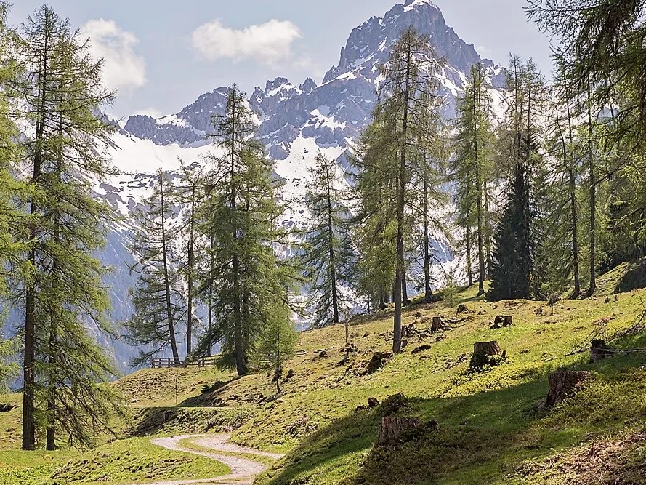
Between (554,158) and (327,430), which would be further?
(554,158)

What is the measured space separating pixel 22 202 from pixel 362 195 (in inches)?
1242

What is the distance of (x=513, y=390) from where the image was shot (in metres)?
27.3

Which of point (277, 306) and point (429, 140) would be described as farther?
point (277, 306)

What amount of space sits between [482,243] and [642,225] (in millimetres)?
50369

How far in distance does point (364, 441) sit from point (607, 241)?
134 feet

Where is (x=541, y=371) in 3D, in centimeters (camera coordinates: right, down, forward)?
(775, 457, 2836)

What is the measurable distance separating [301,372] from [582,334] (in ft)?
84.3

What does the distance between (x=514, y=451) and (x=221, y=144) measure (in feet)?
160

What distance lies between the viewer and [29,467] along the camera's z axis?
38.1 metres

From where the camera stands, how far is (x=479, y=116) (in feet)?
237

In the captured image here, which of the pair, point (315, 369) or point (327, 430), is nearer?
point (327, 430)

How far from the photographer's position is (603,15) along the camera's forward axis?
25.0 metres

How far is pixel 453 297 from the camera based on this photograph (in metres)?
63.8

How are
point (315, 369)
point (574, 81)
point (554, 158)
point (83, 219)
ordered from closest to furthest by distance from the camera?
point (574, 81) < point (83, 219) < point (315, 369) < point (554, 158)

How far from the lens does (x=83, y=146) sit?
147 ft

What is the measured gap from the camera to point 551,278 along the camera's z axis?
7295 centimetres

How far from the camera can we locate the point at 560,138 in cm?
6165

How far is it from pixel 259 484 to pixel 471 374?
9300 millimetres

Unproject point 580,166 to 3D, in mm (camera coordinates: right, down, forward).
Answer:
(19752, -5742, 62009)

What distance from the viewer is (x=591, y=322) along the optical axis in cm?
3426

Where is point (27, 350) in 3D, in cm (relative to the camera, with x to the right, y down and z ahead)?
(-1432, 534, 4145)

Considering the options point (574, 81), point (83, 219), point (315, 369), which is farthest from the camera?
point (315, 369)
